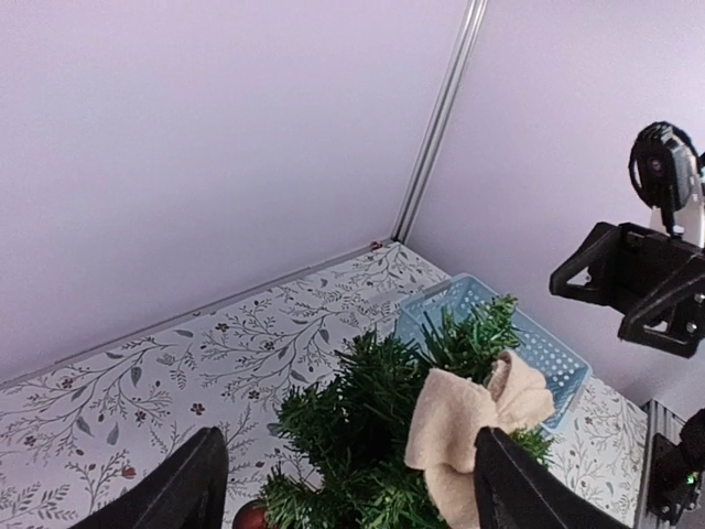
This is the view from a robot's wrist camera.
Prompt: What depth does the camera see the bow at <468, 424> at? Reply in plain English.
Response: Its depth is about 13.0 centimeters.

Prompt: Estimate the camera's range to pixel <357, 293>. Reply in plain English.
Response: Its depth is about 67.6 centimeters.

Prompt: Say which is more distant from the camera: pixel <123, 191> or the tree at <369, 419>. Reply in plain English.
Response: I'd go with pixel <123, 191>.

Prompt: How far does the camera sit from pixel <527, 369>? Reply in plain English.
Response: 15.7 centimeters or so.

